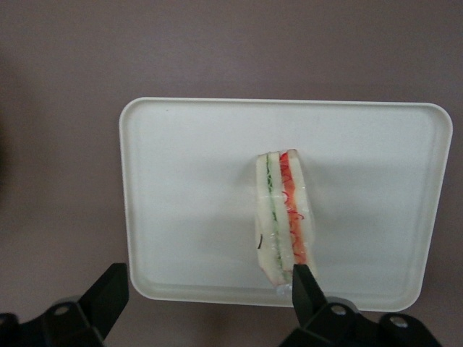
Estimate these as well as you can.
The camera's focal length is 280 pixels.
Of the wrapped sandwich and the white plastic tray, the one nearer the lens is the wrapped sandwich.
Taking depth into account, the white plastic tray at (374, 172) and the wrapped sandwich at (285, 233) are 14 centimeters apart.
